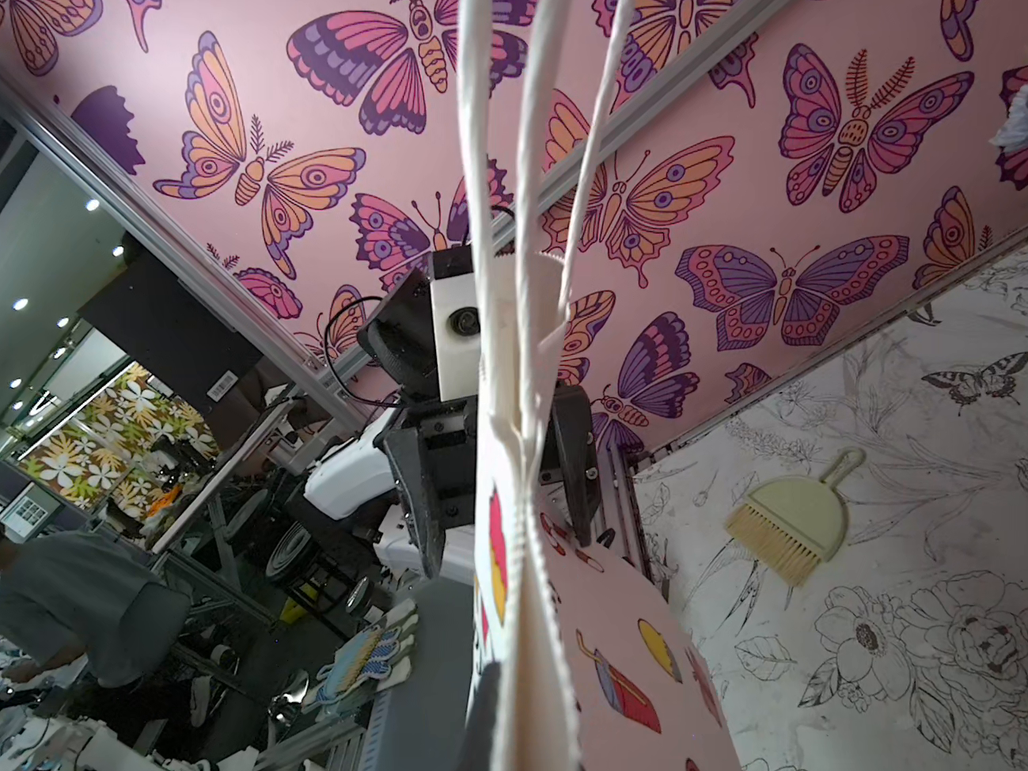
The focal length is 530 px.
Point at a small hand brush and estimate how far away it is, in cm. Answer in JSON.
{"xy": [787, 522], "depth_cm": 59.0}
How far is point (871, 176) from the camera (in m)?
0.668
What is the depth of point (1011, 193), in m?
0.673
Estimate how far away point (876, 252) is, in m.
0.713
